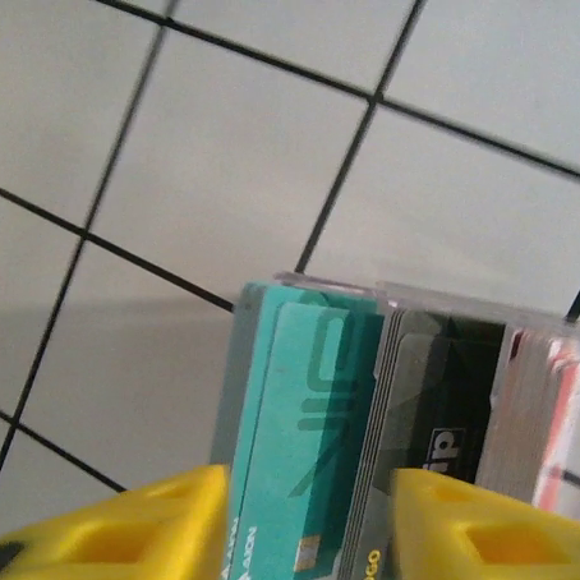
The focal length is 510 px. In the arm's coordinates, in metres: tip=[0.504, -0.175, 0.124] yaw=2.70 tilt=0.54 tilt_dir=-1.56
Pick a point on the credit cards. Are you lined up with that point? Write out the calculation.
Credit cards: at (311, 420)
Where the gripper would land: (359, 426)
Gap right in the image: about -0.012 m
Gap up in the image: about 0.003 m
Image right, in the arm's axes = (cos(yaw), sin(yaw)) = (cos(2.70), sin(2.70)) = (-0.904, 0.427)
Image up, in the arm's axes = (-sin(yaw), cos(yaw)) = (-0.427, -0.904)
Move = gap right * image right + gap up * image up = -0.012 * (-0.904, 0.427) + 0.003 * (-0.427, -0.904) = (0.010, -0.008) m
Target = tip + move = (0.504, -0.175) + (0.010, -0.008) = (0.514, -0.183) m
Distance to move = sqrt(0.010^2 + (-0.008)^2) = 0.013 m
Lined up (within 0.02 m)? 0.013 < 0.02, so yes
